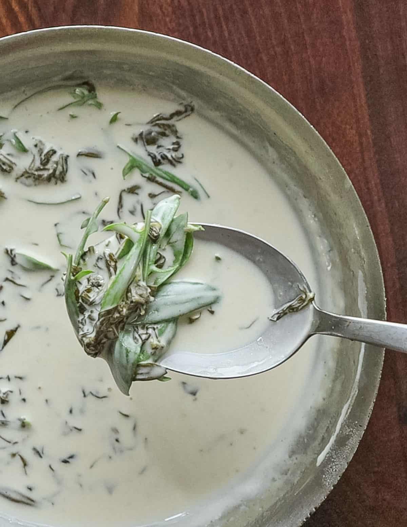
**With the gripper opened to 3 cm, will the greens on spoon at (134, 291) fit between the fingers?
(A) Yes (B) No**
(B) No

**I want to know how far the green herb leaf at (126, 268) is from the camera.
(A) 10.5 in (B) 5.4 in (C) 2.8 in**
(A) 10.5 in

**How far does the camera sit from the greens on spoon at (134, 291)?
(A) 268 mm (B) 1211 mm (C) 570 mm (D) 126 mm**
(A) 268 mm

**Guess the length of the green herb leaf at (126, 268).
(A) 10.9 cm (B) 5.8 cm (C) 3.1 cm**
(C) 3.1 cm

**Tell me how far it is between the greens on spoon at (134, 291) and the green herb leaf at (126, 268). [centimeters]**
0.7 cm

